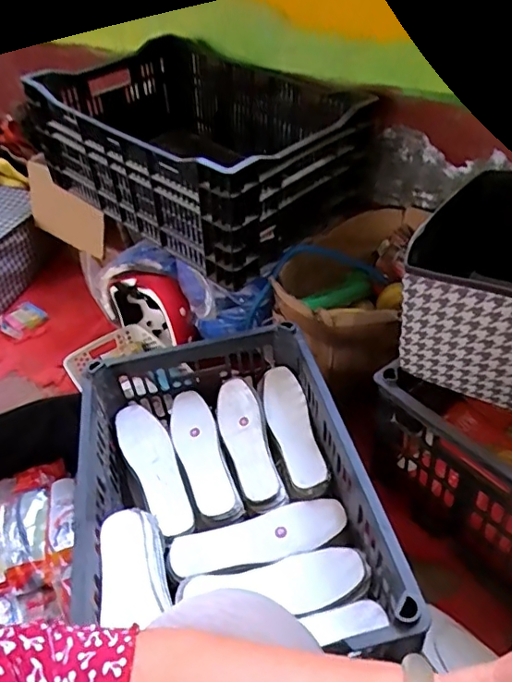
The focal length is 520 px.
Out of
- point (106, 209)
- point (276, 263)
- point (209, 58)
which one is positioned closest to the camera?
point (276, 263)

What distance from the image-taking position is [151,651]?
0.258 m

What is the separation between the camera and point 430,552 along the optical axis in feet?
2.700

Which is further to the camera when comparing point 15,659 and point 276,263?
point 276,263

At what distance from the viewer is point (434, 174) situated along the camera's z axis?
103.6 cm

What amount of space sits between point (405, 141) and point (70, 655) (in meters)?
1.027

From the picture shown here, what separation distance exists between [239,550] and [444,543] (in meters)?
0.344

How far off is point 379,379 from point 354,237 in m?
0.453

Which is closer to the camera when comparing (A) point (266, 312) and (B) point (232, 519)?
(B) point (232, 519)

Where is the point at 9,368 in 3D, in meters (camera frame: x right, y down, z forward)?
(-0.609, 0.067, 1.292)

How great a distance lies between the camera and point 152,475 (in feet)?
2.560

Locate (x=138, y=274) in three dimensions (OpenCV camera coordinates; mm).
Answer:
(-264, -148, 1169)

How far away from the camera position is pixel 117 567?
0.619m

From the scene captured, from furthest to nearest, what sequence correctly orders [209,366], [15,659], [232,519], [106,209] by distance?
[106,209]
[209,366]
[232,519]
[15,659]

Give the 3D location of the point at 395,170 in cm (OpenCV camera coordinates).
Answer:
(28.8, -35.3, 108.3)

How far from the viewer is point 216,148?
1.357 metres

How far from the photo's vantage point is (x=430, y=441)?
2.376ft

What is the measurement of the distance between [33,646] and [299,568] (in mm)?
450

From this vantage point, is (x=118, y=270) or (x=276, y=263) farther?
(x=118, y=270)

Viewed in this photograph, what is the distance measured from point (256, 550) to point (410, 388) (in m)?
0.340

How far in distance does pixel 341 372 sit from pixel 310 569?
362mm

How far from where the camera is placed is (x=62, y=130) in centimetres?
106.3

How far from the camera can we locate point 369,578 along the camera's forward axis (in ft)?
2.088
